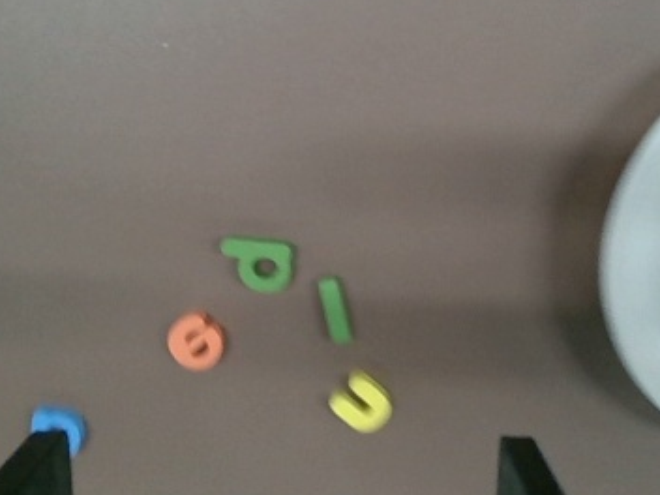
Looking through the camera, the surface at (87, 32) is about 12 inches away.
Measured in 3D, the distance from the surface at (87, 32) to the surface at (297, 265) is 6 inches.
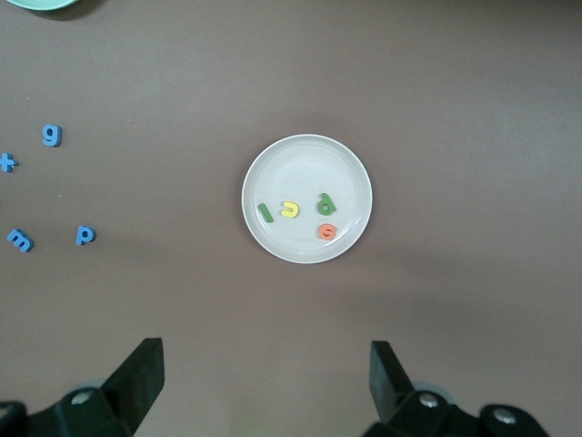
Looking through the camera, the surface at (105, 293) is about 24 inches away.
Measured in 3D, the distance from the surface at (136, 70) to the surface at (141, 386) is 21 inches.
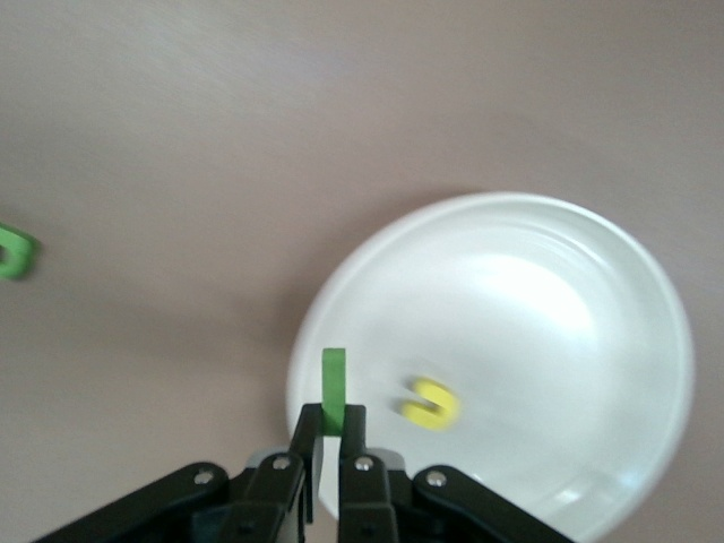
Looking through the camera, the surface at (556, 420) is about 9 inches away.
Measured in 3D, the distance from the surface at (694, 289) to the surface at (301, 76) is 9 inches.
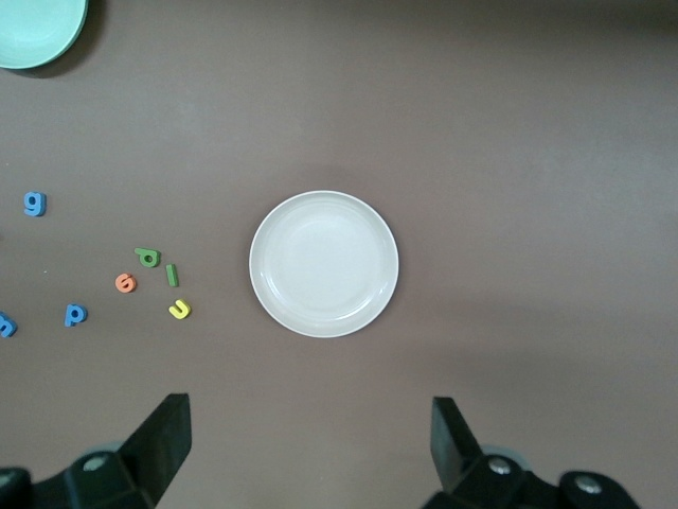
Looking through the camera, the surface at (198, 390) is about 24 inches away.
Measured in 3D, the distance from the surface at (146, 445) to the surface at (317, 450) is 21 inches.
